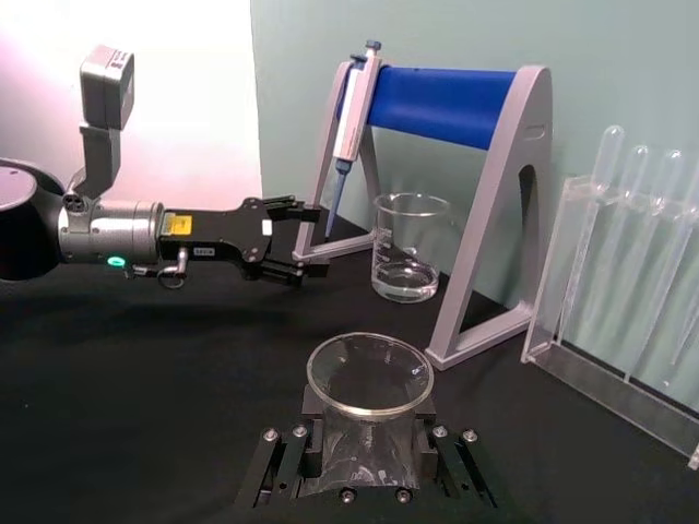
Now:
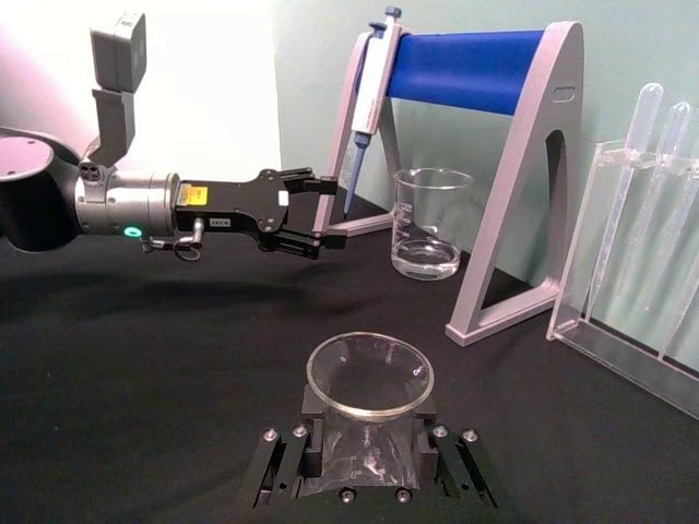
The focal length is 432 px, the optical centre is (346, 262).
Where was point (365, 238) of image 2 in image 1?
[346, 259]
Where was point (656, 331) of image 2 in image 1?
[623, 354]
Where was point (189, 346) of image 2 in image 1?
[172, 373]
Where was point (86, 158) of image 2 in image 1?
[71, 190]
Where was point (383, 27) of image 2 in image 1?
[364, 60]
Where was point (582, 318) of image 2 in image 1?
[554, 340]
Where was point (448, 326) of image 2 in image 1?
[427, 351]
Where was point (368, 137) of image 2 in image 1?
[349, 163]
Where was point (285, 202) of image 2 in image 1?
[269, 231]
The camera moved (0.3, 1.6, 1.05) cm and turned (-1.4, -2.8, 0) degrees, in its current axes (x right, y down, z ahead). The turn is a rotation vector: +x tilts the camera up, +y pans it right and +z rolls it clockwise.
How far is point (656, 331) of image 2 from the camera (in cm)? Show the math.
Same point in image 1: (623, 354)
Lens distortion: small
Without the rotation = (623, 354) rotated by (1.4, 2.8, 0) degrees = (652, 346)
Disparity in y = 346 - 331 = 15 px
Pixels from centre = 346 - 262 = 84 px
Depth = (focal length * move down - pixels from centre * move ahead) / disparity = (432 * 1.6 - 84 * 1.05) / 15 = (691.2 - 88.2) / 15 = 603 / 15 = 40.2 cm
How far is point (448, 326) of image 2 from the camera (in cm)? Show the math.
Same point in image 1: (427, 351)
Lens distortion: small
Without the rotation = (427, 351) rotated by (1.4, 2.8, 0) degrees = (449, 341)
Disparity in y = 341 - 326 = 15 px
Pixels from centre = 341 - 262 = 79 px
Depth = (focal length * move down - pixels from centre * move ahead) / disparity = (432 * 1.6 - 79 * 1.05) / 15 = (691.2 - 82.95) / 15 = 608.25 / 15 = 40.5 cm
